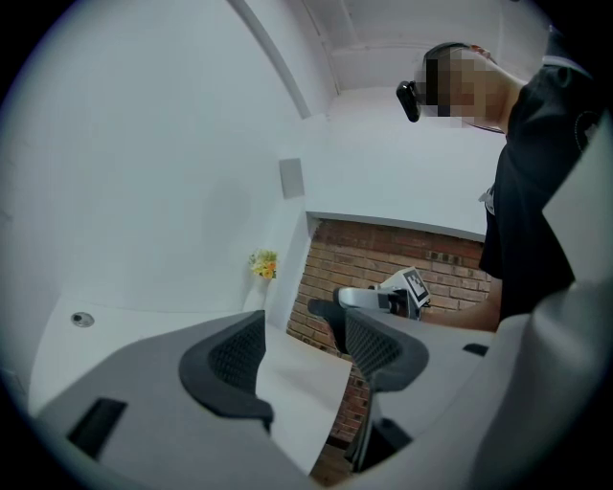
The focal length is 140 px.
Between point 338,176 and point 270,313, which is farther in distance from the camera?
point 338,176

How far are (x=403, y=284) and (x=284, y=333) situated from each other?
0.590 metres

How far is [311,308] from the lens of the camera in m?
0.230

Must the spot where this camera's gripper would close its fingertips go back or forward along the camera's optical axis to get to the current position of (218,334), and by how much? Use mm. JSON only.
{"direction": "back", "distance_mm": 55}

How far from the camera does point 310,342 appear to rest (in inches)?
28.66

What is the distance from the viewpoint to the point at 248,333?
0.232 feet

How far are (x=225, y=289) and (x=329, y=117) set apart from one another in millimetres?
1541

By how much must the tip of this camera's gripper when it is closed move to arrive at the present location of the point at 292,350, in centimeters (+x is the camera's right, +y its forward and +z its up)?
(-5.9, 36.4, -34.8)

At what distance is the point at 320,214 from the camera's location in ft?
2.706

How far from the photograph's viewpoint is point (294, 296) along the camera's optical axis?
839 millimetres

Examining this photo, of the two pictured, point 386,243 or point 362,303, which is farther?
point 386,243

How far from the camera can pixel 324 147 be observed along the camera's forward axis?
893mm

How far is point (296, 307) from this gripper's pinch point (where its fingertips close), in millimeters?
788

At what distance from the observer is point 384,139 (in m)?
0.769

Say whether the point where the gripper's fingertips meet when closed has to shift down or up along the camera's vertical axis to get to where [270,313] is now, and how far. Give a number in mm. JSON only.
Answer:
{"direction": "down", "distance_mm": 297}

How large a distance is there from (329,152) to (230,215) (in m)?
0.782

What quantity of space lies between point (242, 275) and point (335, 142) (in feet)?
3.501

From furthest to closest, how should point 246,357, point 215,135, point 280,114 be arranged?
1. point 280,114
2. point 215,135
3. point 246,357

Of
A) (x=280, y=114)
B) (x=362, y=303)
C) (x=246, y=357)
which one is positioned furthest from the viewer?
(x=280, y=114)

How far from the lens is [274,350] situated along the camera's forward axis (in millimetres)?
440

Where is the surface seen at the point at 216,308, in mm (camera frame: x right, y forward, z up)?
(-396, 554, -285)

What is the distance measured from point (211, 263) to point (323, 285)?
0.582m

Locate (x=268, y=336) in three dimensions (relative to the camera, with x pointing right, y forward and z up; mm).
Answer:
(-155, 531, -381)

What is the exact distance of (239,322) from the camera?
7.0 cm

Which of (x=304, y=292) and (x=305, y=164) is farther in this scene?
(x=304, y=292)

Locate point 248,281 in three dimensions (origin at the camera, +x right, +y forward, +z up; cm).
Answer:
(-29.3, 69.6, -18.9)

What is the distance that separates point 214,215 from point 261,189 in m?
0.282
